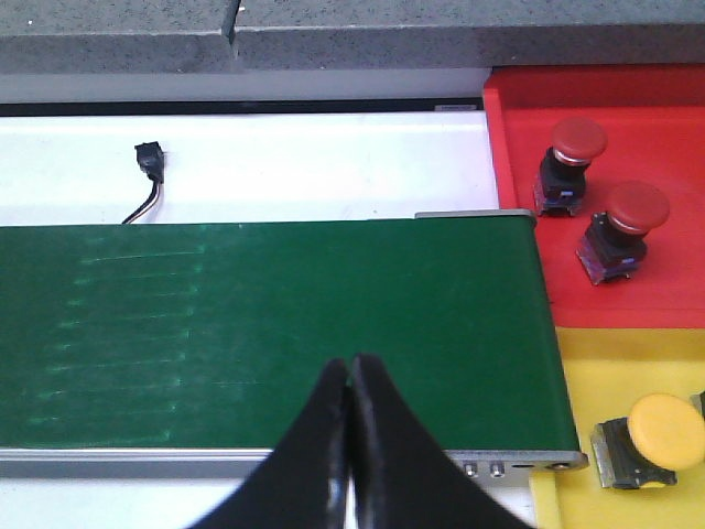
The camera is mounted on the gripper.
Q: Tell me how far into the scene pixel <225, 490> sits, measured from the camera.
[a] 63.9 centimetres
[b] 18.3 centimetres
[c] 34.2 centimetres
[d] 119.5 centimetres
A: c
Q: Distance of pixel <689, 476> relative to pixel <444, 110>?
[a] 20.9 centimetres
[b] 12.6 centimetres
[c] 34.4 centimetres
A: c
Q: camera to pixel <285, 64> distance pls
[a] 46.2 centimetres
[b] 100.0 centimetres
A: a
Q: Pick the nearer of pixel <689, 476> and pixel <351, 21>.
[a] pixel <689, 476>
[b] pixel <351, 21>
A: a
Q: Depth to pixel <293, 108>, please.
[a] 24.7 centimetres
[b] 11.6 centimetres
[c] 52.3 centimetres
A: c
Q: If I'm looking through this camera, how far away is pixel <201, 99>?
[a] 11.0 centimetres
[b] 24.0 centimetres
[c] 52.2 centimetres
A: c
